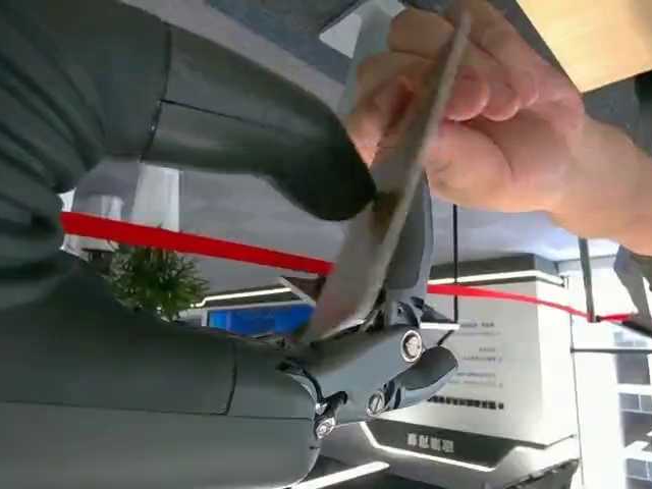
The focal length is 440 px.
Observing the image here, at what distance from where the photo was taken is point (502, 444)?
4452 mm

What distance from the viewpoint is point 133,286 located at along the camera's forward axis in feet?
8.870

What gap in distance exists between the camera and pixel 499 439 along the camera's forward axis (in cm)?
448.2

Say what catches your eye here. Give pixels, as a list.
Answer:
- card [382, 234]

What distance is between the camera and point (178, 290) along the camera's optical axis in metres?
2.721

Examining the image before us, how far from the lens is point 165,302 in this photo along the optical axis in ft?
8.855

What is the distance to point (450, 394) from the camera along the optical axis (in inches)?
194.79

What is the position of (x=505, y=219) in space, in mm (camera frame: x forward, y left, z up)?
(3749, -1583, 219)

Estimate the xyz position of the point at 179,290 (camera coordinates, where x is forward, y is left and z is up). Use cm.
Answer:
(272.5, 86.8, -27.9)

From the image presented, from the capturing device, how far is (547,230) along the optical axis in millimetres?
4039

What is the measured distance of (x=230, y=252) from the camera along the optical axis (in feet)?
4.075
